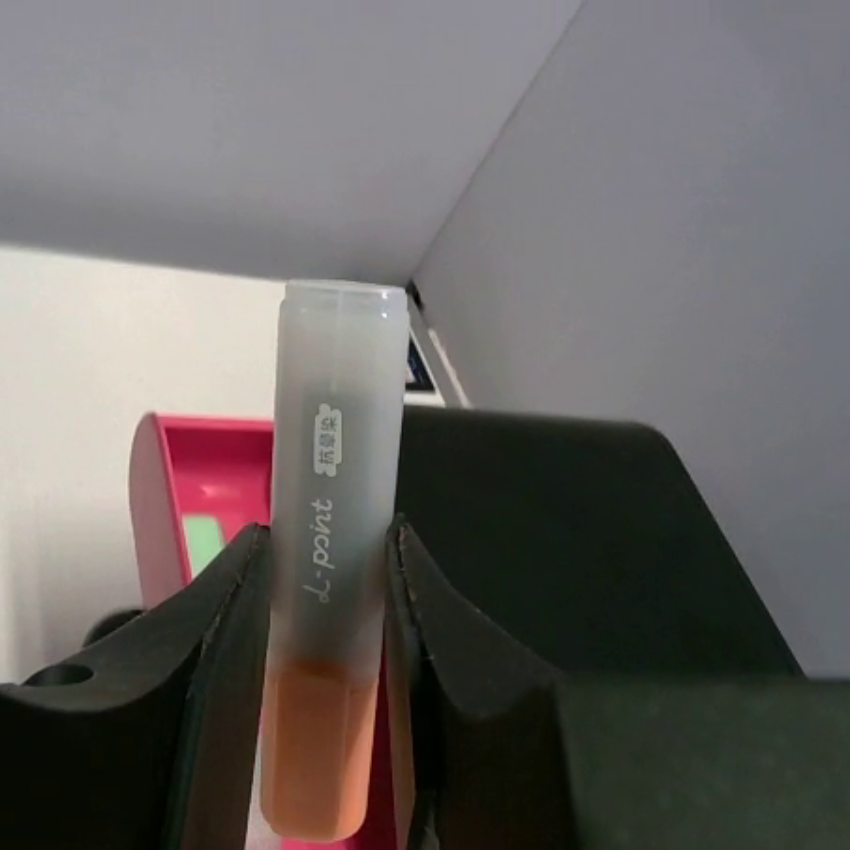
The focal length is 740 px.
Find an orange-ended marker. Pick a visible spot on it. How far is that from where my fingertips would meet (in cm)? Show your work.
Where the fingertips would meet: at (329, 543), depth: about 14.9 cm
Orange-ended marker: at (342, 333), depth: about 13.0 cm
Ahead = object depth - fingertip depth = 13.0 - 14.9 = -1.9 cm
Right of the fingertips: about 0.3 cm
Down from the fingertips: about -3.9 cm
Distance = sqrt(ahead^2 + right^2 + down^2) = sqrt((-1.9)^2 + 0.3^2 + (-3.9)^2) = 4.3 cm
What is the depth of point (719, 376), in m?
0.440
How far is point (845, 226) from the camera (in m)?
0.375
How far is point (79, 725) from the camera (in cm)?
4.5
